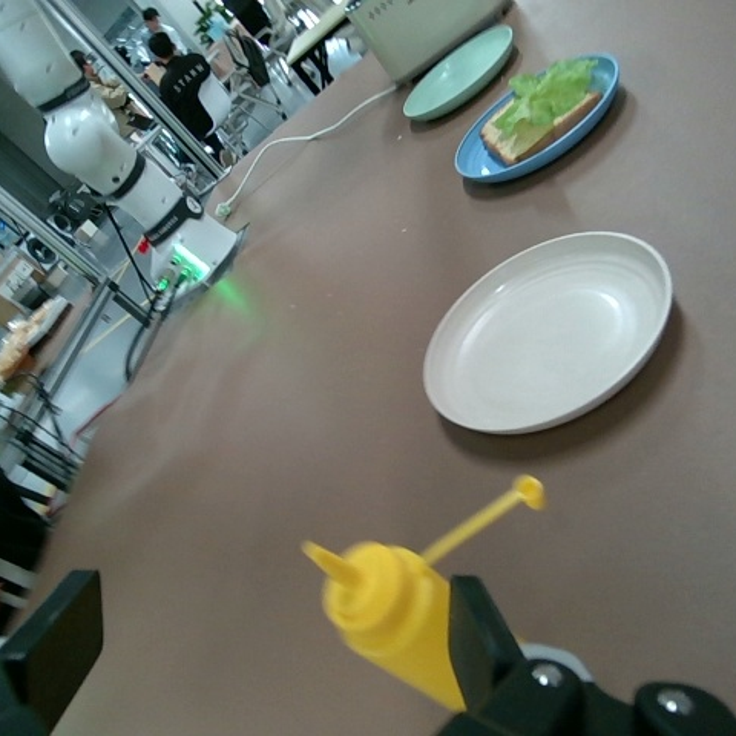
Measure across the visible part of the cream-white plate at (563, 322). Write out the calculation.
True size ≈ 19.6 cm
Edge pixels: (437, 409), (662, 259)
Apparent size = √((662 - 437)² + (409 - 259)²) = 270 px
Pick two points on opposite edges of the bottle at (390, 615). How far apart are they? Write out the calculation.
True size ≈ 4.6 cm
Edge pixels: (364, 657), (425, 561)
Apparent size = √((425 - 364)² + (657 - 561)²) = 114 px
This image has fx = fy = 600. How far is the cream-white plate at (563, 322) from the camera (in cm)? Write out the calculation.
Distance = focal length × true size / apparent size = 600 × 19.6 / 270 = 43.6 cm
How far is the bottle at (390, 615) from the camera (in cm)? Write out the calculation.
Distance = focal length × true size / apparent size = 600 × 4.6 / 114 = 24.2 cm
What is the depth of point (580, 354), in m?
0.440
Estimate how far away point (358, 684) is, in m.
0.396
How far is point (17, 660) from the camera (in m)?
0.113
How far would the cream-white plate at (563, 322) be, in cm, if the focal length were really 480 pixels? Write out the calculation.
Distance = focal length × true size / apparent size = 480 × 19.6 / 270 = 34.8 cm
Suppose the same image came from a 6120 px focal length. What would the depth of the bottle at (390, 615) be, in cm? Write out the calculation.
Distance = focal length × true size / apparent size = 6120 × 4.6 / 114 = 246.9 cm
